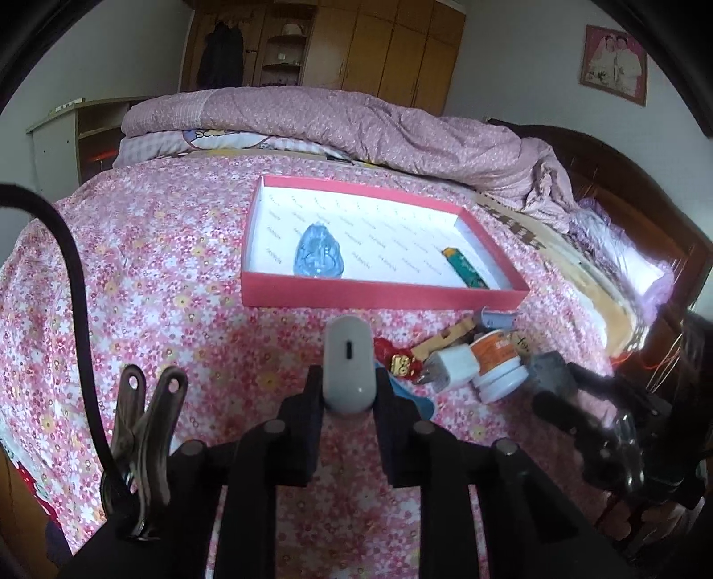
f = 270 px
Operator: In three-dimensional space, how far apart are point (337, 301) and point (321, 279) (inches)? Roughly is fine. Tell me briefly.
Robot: Straight line: 1 in.
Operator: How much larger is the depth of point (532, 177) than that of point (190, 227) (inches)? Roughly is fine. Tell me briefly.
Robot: Around 22 in, I think.
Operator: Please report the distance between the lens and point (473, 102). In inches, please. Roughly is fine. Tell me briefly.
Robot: Somewhere near 79 in.
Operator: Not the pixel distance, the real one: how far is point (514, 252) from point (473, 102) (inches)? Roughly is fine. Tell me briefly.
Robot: 110 in or so.
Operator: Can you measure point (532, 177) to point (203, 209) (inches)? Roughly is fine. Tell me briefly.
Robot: Estimated: 43 in.
